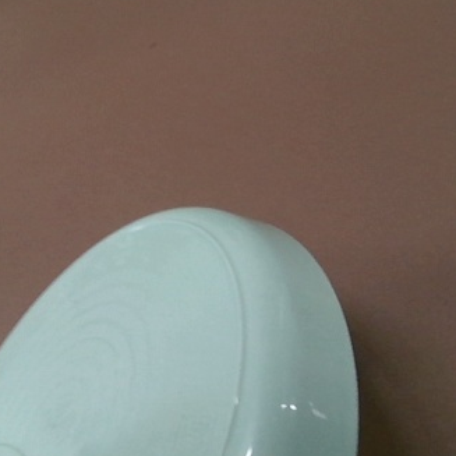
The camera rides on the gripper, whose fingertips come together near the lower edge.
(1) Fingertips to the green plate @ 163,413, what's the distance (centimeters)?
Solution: 4.1
